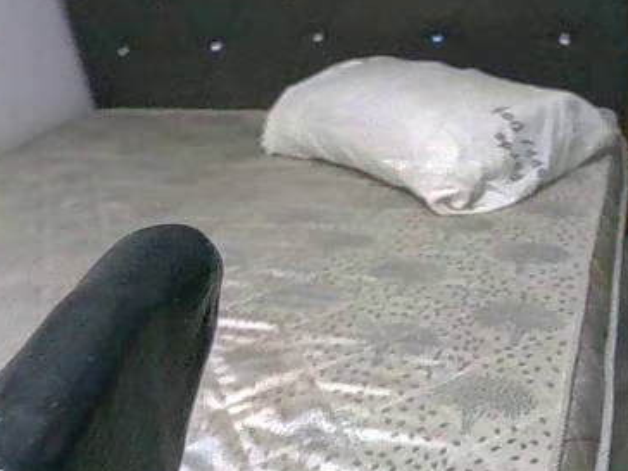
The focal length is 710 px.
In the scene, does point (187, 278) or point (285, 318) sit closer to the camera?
point (187, 278)

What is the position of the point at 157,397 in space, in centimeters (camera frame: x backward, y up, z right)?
(-8.4, -1.8, -1.8)

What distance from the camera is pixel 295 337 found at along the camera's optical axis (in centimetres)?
82.9

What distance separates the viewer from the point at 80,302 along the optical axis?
81 mm

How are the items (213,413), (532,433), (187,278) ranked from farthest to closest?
(213,413)
(532,433)
(187,278)

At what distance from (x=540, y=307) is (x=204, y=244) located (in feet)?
2.47

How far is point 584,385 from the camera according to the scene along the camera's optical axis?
684 mm

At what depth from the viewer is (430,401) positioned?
69.3 centimetres

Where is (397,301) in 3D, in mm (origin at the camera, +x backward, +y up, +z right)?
(-861, -80, 104)

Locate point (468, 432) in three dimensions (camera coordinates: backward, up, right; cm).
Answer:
(-64.7, -18.3, 14.4)

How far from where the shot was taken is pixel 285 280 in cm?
95.0

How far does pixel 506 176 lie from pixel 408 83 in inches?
10.22

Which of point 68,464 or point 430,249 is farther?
point 430,249

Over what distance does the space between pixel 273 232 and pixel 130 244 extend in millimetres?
994

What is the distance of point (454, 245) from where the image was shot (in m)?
0.96

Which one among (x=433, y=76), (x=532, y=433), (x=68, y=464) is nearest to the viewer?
(x=68, y=464)

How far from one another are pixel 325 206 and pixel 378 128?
15.8 centimetres

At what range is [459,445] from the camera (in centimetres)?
63.4

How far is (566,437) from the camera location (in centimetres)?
62.3

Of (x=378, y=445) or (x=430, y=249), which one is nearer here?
(x=378, y=445)

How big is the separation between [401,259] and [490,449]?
36.3cm

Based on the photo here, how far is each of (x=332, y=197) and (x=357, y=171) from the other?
109 millimetres

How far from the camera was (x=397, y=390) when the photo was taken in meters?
0.71
